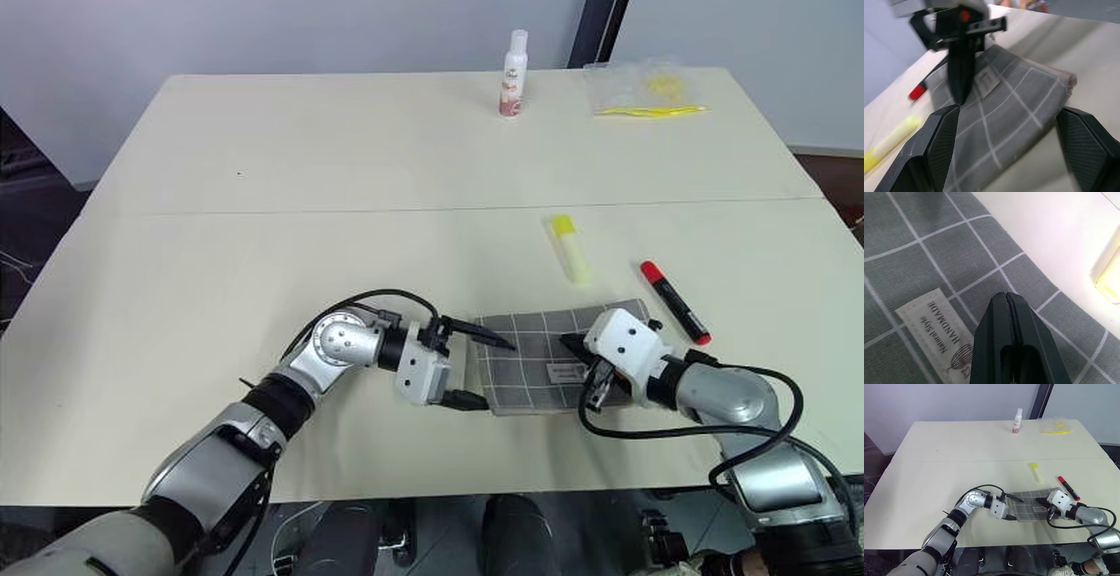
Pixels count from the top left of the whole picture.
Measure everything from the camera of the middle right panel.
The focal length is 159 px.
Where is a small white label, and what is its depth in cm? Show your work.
Location: (934, 332)
Edge pixels: (924, 352), (964, 325)
Size in the image = sqrt((964 - 924)^2 + (352 - 325)^2) = 48 px
Physical size: about 2.5 cm
Distance from the camera = focal length * physical size / size in the image = 159 * 2.5 / 48 = 8.3 cm
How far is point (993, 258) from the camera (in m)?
0.113
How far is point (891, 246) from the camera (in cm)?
9.9
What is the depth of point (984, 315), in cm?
7.3
